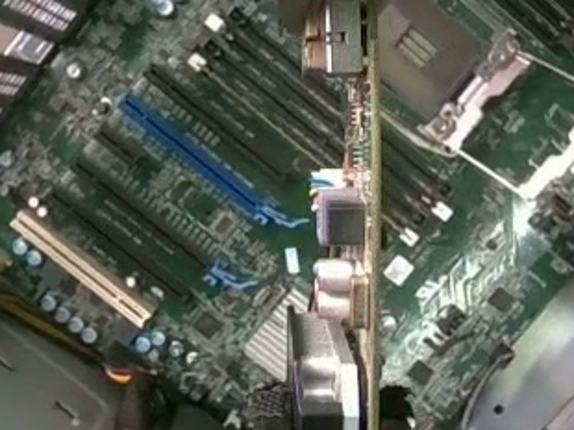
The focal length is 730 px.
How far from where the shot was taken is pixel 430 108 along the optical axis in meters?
0.378

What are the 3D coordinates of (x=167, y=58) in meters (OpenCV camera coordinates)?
(-0.062, -0.081, 0.376)

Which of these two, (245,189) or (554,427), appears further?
(554,427)

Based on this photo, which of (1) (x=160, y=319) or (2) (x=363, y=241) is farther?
(1) (x=160, y=319)

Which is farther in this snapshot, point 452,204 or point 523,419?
point 523,419

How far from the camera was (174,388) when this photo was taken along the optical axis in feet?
1.255

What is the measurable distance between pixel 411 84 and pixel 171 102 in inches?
4.92

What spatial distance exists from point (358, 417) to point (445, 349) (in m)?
0.279

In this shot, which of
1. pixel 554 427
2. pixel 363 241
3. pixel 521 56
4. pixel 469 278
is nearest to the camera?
pixel 363 241

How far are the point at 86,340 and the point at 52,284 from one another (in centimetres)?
3.5

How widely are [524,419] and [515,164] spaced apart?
0.148m

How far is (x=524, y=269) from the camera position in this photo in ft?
1.283

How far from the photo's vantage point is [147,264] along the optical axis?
15.09 inches

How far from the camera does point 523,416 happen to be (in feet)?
1.367

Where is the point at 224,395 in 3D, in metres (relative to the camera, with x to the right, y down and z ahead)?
(-0.034, 0.098, 0.397)

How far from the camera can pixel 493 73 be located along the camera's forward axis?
37.1 centimetres

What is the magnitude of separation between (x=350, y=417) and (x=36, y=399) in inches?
9.48

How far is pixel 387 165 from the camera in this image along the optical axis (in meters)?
0.381

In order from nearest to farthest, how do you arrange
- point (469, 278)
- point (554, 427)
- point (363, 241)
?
point (363, 241), point (469, 278), point (554, 427)

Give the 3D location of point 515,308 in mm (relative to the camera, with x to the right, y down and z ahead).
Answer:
(123, 50, 394)

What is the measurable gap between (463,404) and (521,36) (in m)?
0.199

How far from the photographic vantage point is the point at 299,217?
38.4 centimetres

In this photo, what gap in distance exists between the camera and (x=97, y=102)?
37.8 cm
